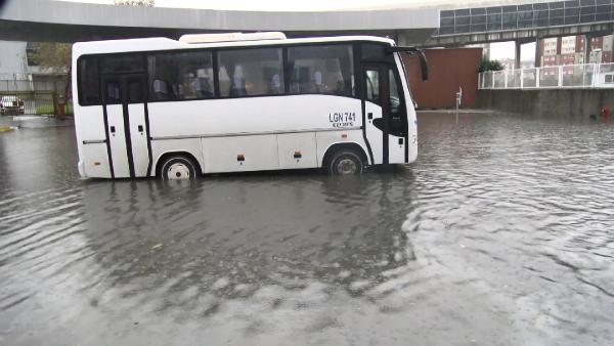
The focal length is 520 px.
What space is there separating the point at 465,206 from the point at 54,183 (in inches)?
331

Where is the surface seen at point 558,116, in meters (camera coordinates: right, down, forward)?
(12.37, -2.80, 25.83)

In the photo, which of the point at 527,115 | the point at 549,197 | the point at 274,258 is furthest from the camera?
the point at 527,115

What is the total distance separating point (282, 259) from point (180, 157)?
18.6ft

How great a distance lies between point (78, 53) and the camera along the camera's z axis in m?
10.3

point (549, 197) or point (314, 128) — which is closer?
point (549, 197)

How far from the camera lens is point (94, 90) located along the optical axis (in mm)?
10320

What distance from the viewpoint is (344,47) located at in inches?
404

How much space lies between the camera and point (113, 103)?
10320 mm

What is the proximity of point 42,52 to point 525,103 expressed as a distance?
41521 millimetres

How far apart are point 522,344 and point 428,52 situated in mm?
34716

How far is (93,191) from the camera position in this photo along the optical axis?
1004 cm

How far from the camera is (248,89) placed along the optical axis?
1038 centimetres

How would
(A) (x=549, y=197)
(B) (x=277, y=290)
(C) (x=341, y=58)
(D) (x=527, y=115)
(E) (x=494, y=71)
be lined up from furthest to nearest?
(E) (x=494, y=71) > (D) (x=527, y=115) > (C) (x=341, y=58) > (A) (x=549, y=197) > (B) (x=277, y=290)

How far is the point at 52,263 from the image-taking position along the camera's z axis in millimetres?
5805

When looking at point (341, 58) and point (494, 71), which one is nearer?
point (341, 58)

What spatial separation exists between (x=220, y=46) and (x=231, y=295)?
21.9 feet

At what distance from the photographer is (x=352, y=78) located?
10.3 m

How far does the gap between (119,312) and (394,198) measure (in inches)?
203

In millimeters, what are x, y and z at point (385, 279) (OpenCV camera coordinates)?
(748, 1022, 5012)

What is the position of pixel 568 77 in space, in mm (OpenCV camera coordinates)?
(12790, -4681, 25656)

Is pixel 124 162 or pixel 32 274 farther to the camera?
pixel 124 162

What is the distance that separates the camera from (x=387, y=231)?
6613 mm
